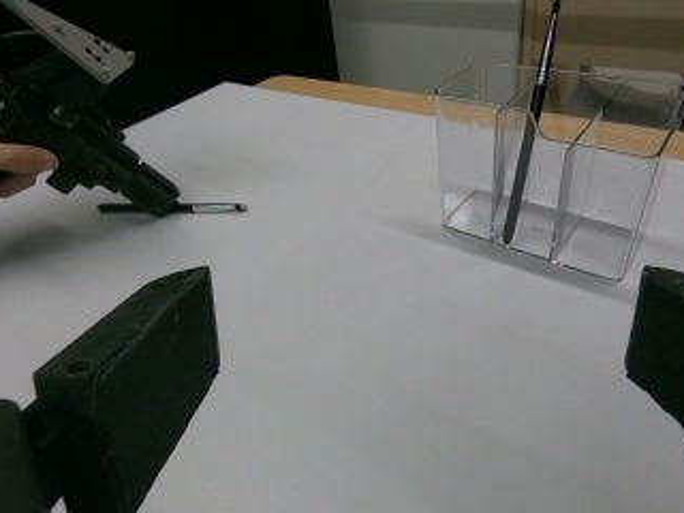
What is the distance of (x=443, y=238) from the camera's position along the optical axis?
0.329 meters

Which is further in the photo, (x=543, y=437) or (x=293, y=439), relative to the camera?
(x=293, y=439)

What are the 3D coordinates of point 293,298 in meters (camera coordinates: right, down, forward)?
(-0.031, 0.027, 0.308)

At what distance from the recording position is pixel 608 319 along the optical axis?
0.248 m

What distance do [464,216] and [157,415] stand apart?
274 mm

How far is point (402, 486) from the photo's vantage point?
0.202 metres

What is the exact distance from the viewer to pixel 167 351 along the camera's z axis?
0.249 feet

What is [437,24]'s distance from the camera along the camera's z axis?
4.901 feet

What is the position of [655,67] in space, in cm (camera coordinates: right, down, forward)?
(85.8, -51.9, 119.7)

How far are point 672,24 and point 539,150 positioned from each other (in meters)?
1.258

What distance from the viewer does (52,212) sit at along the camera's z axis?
1.501 feet

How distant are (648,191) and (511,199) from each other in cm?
7.6

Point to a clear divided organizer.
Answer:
(569, 161)

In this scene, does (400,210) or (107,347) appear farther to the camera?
(400,210)

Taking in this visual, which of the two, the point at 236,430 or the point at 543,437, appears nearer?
the point at 543,437

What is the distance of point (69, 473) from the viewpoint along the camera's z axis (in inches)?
2.49

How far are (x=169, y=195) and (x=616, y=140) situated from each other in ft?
1.135

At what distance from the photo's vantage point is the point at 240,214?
0.402 meters
